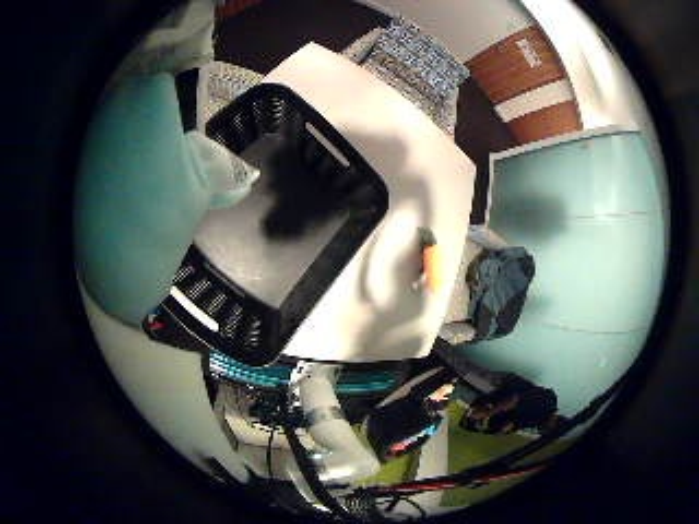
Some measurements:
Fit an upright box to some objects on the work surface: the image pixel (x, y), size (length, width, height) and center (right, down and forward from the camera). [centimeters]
- orange object: [431, 252]; [17.0, 4.9, 6.0]; [21.7, 0.3, 42.3] cm

